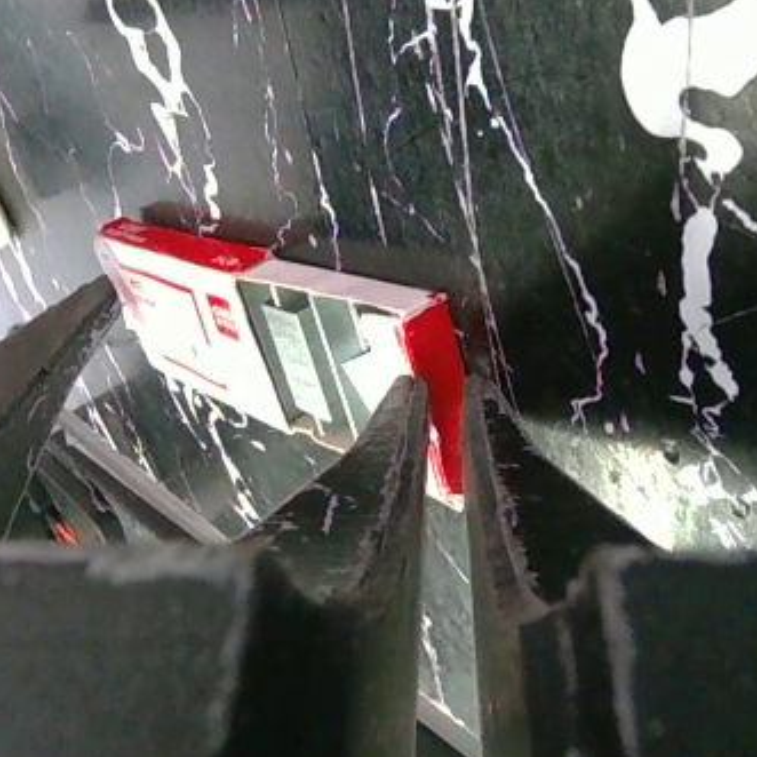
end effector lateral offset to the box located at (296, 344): 30 millimetres left
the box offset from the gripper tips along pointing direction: 22 millimetres
